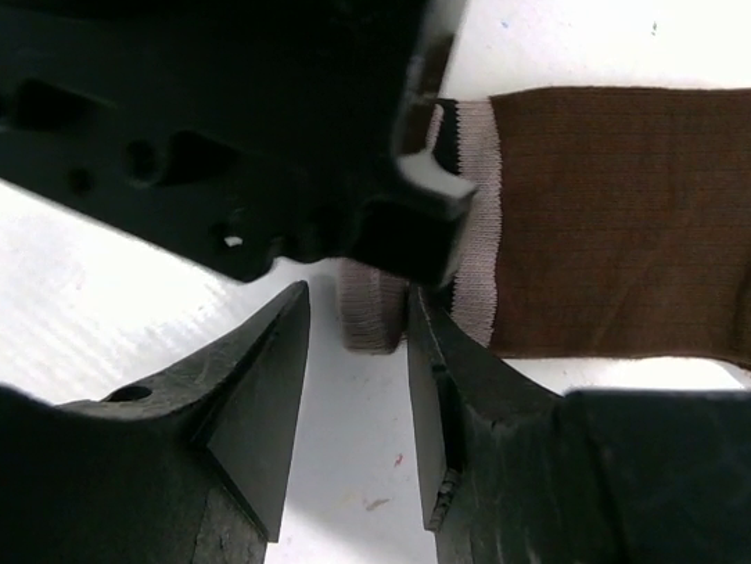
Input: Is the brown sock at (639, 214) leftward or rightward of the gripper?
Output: right
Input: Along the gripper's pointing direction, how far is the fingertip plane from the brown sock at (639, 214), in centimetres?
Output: 2.6
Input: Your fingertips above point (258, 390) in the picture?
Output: yes
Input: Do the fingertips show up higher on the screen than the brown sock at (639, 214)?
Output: no
